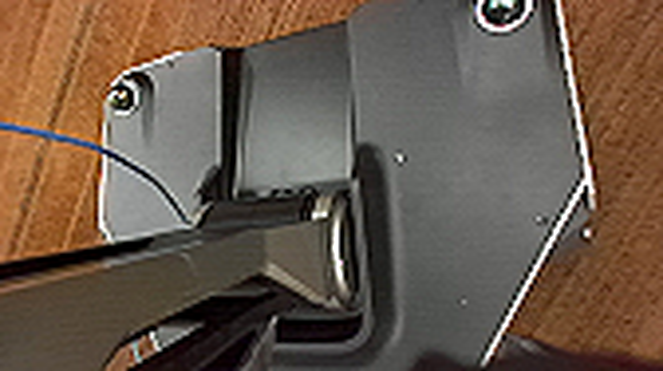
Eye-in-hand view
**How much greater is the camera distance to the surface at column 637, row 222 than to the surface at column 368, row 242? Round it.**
roughly 16 centimeters

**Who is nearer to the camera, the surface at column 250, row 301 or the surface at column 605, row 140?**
the surface at column 250, row 301

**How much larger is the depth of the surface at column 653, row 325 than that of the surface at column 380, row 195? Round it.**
roughly 15 centimeters

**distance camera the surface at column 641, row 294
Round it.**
roughly 56 centimeters

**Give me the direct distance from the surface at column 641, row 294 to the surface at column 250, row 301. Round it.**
roughly 63 centimeters

